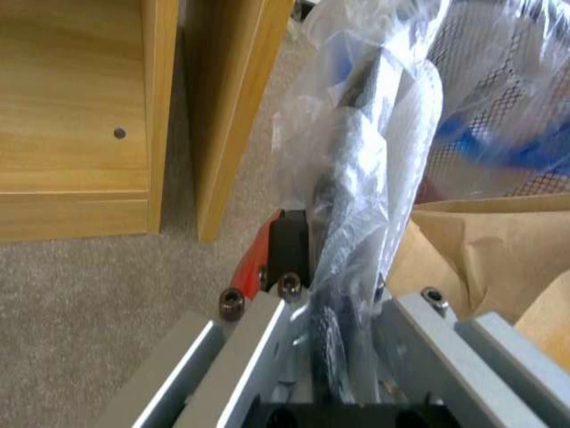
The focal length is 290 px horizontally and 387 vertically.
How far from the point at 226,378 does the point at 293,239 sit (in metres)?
0.056

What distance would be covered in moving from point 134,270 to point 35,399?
14.2cm

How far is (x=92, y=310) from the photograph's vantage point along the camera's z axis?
1.199 ft

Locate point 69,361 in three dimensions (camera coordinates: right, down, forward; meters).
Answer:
(-0.252, 0.131, 0.338)

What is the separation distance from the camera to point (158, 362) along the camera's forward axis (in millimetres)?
72

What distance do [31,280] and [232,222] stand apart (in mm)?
266

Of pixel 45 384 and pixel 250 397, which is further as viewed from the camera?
pixel 45 384

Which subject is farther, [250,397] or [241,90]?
[241,90]

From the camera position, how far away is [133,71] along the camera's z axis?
0.420m

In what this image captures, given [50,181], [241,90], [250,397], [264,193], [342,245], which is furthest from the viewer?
[264,193]

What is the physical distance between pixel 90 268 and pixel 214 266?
16.3 centimetres

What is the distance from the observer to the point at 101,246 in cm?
39.5

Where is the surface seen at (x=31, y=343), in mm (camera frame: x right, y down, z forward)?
(-289, 113, 330)

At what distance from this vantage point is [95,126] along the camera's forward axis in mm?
359

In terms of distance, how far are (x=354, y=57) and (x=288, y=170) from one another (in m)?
0.047

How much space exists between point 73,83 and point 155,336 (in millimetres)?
268

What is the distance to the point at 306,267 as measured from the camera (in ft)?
0.359

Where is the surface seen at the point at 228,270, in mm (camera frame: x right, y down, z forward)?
(-87, 68, 460)

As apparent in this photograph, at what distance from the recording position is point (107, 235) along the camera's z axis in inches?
15.78

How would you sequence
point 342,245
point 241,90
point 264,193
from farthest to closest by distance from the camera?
point 264,193, point 241,90, point 342,245

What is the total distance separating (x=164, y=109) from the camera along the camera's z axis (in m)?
0.285

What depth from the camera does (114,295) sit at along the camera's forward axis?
38.2cm

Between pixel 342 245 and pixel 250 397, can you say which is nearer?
pixel 250 397
